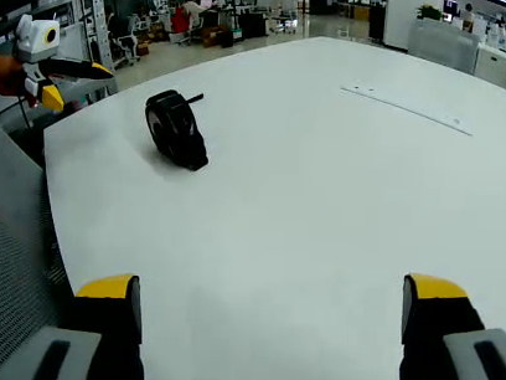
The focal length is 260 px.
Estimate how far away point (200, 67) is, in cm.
70.5
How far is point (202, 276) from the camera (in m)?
0.197
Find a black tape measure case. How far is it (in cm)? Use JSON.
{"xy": [168, 112], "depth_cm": 29.2}
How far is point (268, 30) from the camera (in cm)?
497.9
